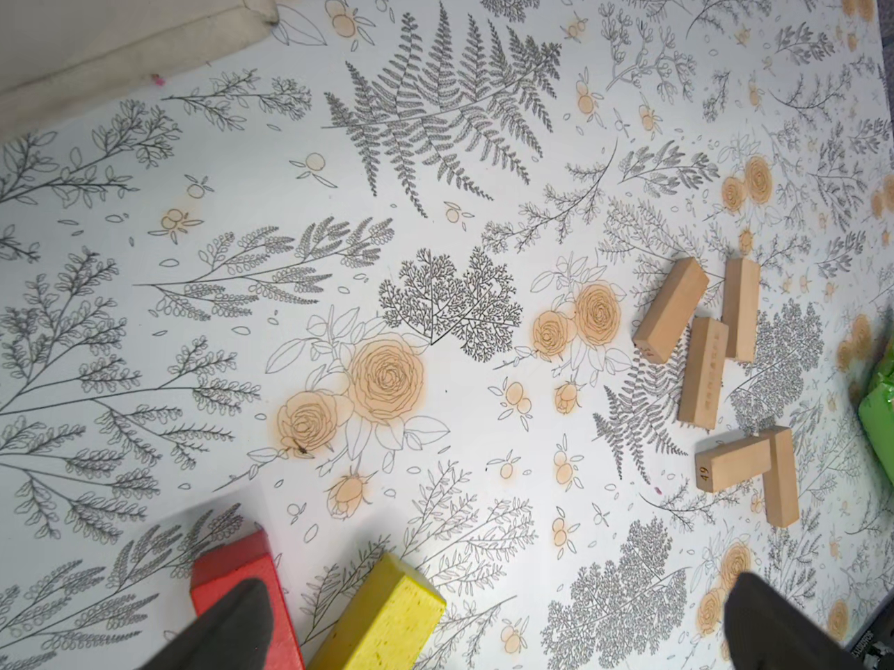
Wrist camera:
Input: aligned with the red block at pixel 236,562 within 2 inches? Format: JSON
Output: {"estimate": false}
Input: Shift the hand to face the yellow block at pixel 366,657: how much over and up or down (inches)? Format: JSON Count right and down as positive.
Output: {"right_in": -2.1, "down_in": 4.8}
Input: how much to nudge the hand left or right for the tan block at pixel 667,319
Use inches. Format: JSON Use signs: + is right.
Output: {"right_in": 4.8}
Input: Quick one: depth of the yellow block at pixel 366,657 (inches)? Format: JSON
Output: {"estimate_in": 8.0}
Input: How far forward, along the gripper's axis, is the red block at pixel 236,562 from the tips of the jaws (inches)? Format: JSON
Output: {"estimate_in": 2.5}
